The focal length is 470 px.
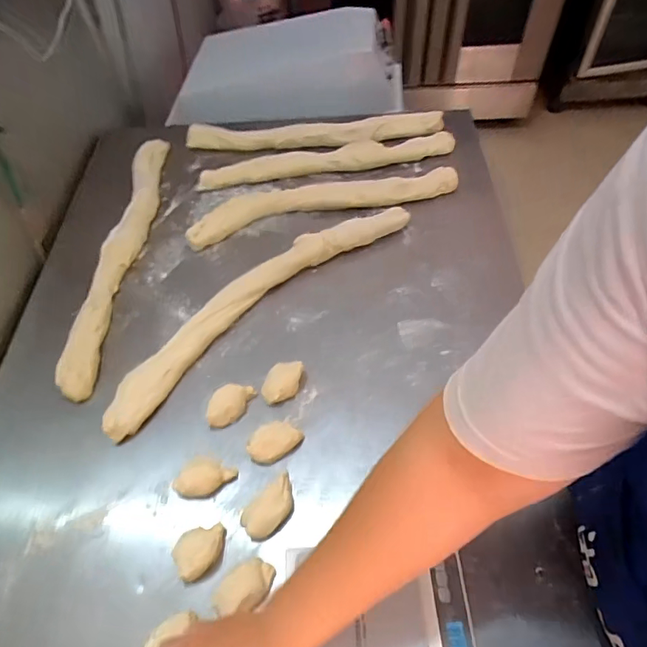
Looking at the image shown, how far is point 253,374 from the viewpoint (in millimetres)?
695

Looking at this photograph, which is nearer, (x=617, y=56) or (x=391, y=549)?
(x=391, y=549)

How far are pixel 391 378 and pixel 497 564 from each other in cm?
25.0

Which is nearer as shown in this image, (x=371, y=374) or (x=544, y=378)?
(x=544, y=378)

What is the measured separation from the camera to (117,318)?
74.1 centimetres

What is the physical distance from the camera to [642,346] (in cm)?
21.7

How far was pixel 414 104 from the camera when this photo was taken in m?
2.064

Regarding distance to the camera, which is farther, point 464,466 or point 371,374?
point 371,374

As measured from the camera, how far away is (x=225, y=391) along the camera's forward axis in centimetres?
61.0

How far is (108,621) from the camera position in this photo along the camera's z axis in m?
0.515

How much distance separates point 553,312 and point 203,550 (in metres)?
0.444

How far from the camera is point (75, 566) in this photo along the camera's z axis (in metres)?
0.541

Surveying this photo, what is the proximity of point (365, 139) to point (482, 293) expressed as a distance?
1.315 ft

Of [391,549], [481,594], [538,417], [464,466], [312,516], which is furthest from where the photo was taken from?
[312,516]

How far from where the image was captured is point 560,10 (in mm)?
1757

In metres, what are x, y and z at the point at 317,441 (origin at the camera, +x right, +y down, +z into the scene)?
(-0.007, 0.153, 0.613)

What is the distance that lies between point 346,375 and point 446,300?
0.661 feet

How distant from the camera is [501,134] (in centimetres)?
212.3

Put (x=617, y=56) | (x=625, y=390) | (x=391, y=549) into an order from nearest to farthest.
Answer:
(x=625, y=390)
(x=391, y=549)
(x=617, y=56)

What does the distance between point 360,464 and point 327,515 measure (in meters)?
0.074

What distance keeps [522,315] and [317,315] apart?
17.86 inches

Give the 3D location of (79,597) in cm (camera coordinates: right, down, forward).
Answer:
(-27.2, 30.5, 52.4)

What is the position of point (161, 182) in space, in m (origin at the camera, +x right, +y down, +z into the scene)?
(-0.315, -0.275, 0.916)
